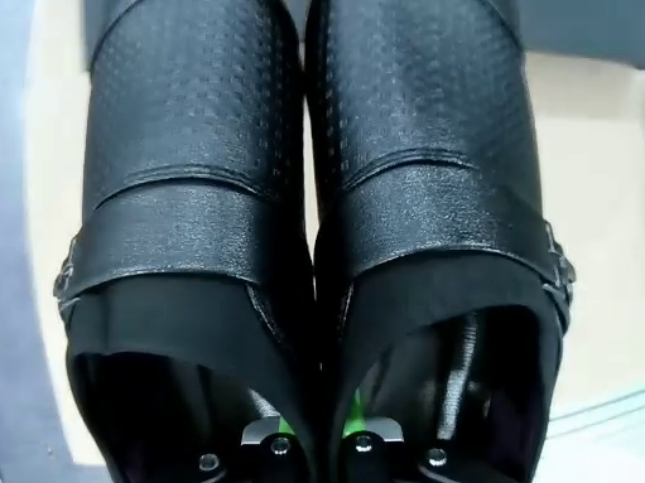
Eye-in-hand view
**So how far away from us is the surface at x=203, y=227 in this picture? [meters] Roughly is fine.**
The depth is 0.10 m.

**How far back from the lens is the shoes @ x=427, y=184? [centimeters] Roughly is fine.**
The shoes @ x=427, y=184 sits about 11 cm away.

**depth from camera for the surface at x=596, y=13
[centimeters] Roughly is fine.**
The camera is 37 cm from the surface at x=596, y=13.

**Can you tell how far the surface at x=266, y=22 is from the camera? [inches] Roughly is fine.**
About 5 in.

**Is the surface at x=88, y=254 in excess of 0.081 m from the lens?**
yes

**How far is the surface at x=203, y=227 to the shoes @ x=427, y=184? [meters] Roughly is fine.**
Straight line: 0.05 m.

